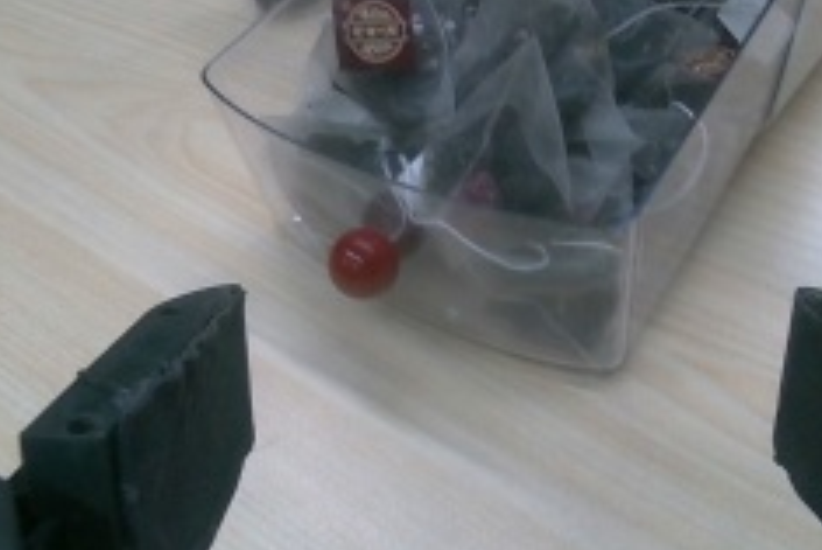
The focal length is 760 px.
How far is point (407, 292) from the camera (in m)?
0.20
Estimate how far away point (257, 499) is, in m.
0.18
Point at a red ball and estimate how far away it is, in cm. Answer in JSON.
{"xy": [365, 250], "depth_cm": 18.1}
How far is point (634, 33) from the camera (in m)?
0.21
